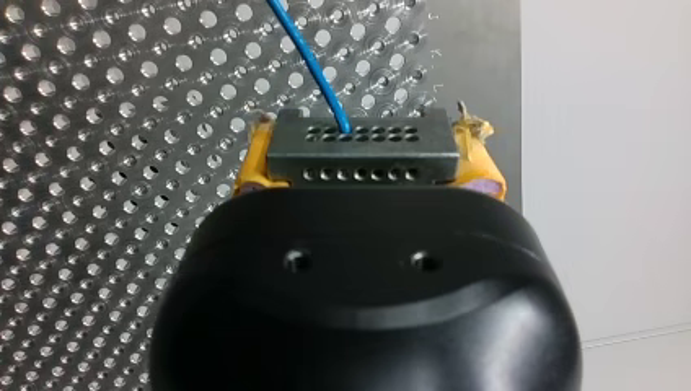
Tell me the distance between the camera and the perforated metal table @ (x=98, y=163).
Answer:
around 30.2 cm
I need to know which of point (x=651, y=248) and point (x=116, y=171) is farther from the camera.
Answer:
point (x=651, y=248)
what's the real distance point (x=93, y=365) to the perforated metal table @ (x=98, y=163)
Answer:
around 16.7 cm
